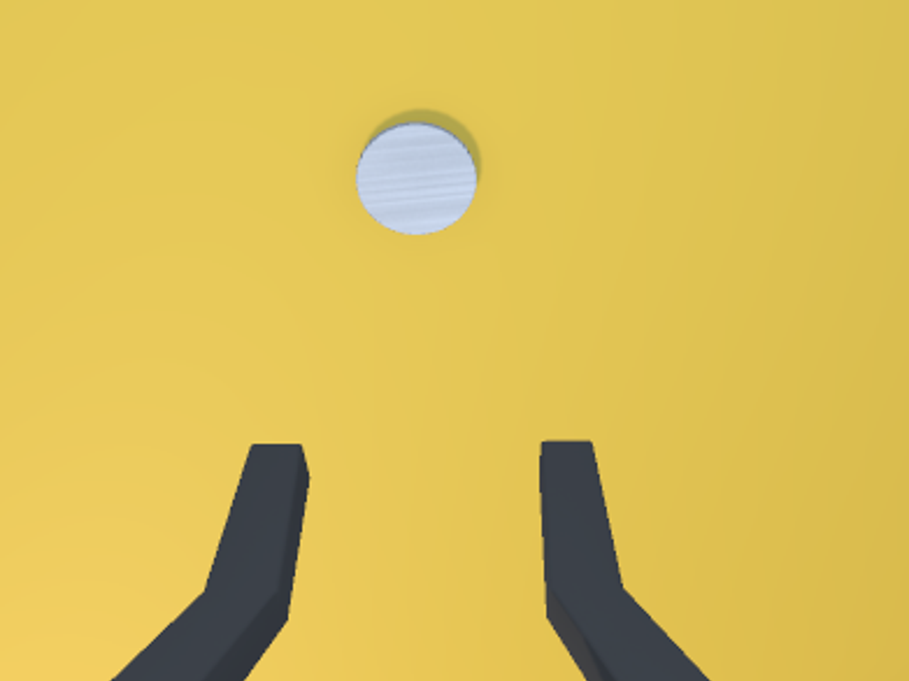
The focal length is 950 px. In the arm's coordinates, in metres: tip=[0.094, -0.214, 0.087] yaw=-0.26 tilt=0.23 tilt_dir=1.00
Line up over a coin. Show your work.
Coin: pixel (417, 177)
Spot straight below the gripper: (417, 241)
Offset right in the picture: about 0.001 m
Offset up in the picture: about 0.015 m
Picture right, in the arm's axes = (cos(yaw), sin(yaw)) = (cos(-0.26), sin(-0.26)) = (0.966, -0.257)
Picture up, in the arm's axes = (-sin(yaw), cos(yaw)) = (0.257, 0.966)
Move = offset right * picture right + offset up * picture up = 0.001 * (0.966, -0.257) + 0.015 * (0.257, 0.966) = (0.005, 0.014) m
Goal = tip + move = (0.094, -0.214) + (0.005, 0.014) = (0.099, -0.200) m
Distance to move = sqrt(0.005^2 + 0.014^2) = 0.015 m
Already lined up (within 0.02 m)? 0.015 < 0.02, so yes
